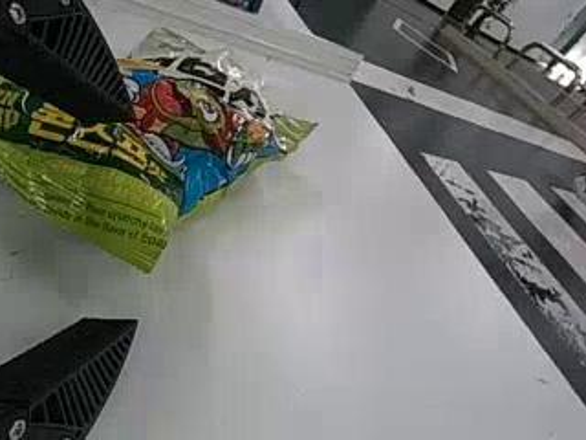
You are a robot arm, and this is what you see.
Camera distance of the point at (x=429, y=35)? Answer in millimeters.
6565 mm.
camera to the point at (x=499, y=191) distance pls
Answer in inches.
113.1 in.
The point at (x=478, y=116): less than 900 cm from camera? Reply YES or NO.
YES.
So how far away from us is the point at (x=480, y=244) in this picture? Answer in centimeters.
217.3 cm.
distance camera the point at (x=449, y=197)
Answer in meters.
2.427 m.
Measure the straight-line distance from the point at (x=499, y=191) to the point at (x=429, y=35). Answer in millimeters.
4710 mm.
